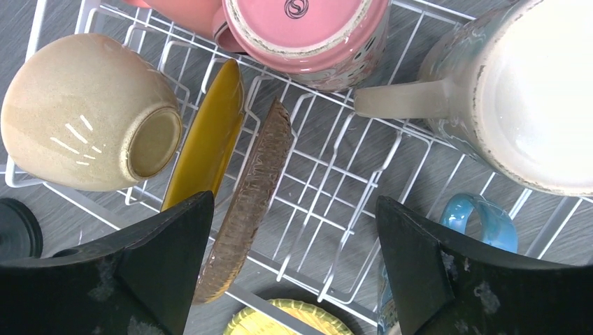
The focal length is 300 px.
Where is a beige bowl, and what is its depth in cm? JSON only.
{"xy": [91, 122], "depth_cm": 18.4}
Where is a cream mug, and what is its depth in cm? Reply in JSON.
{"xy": [499, 93], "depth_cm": 10.6}
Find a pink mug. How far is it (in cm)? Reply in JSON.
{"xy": [317, 40], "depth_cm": 14.3}
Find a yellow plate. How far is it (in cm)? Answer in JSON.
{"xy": [206, 151], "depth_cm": 15.3}
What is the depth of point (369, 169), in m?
0.27
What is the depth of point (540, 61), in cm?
10.0
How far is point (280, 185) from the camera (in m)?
0.32
